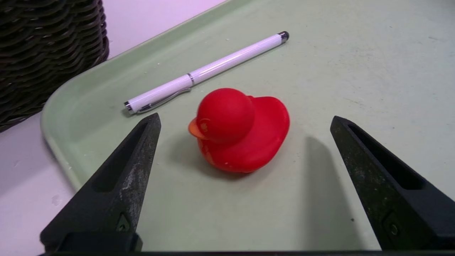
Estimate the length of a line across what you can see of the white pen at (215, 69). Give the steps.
True span ≈ 13.1 cm
Opposite edges: (127, 110), (288, 37)
Apparent span = √((288 − 127)² + (110 − 37)²) = 177 px
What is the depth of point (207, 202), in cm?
13.2
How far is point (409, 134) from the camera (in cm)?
14.5
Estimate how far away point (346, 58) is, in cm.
17.4
